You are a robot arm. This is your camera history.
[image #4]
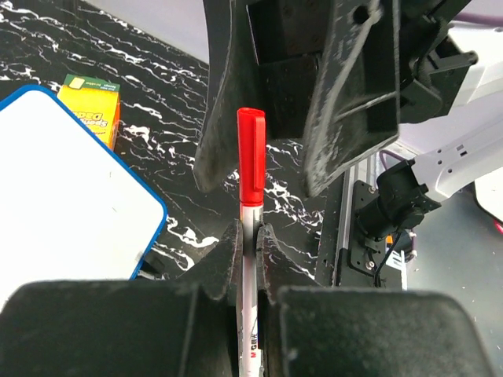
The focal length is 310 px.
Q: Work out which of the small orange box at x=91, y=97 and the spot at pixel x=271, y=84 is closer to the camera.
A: the spot at pixel x=271, y=84
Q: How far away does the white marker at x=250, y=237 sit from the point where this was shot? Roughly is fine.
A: 14 centimetres
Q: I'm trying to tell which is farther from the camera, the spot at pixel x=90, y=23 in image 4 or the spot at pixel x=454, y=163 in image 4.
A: the spot at pixel x=90, y=23 in image 4
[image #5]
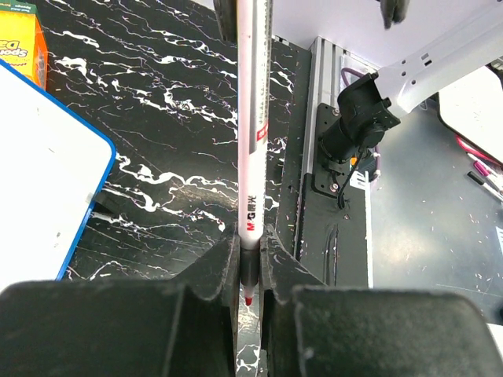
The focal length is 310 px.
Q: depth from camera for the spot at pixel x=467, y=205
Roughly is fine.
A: 65 centimetres
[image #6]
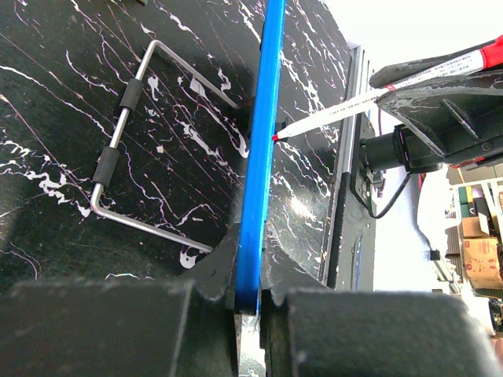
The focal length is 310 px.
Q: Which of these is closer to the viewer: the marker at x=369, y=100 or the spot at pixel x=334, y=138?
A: the marker at x=369, y=100
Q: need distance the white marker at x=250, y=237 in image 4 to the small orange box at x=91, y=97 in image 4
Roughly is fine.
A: 39 centimetres
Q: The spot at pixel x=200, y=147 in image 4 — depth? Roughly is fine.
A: 15 centimetres
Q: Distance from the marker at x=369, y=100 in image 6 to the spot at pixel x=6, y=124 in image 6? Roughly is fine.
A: 21 centimetres
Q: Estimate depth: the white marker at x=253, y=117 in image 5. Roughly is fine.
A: 10 centimetres
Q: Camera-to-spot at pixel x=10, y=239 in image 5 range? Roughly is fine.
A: 28 centimetres
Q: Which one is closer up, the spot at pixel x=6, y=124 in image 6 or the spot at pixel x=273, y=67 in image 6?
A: the spot at pixel x=273, y=67 in image 6
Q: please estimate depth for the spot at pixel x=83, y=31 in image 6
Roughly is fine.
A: 21 centimetres
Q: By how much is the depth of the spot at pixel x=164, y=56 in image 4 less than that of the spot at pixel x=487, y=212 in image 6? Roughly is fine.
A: 280 centimetres
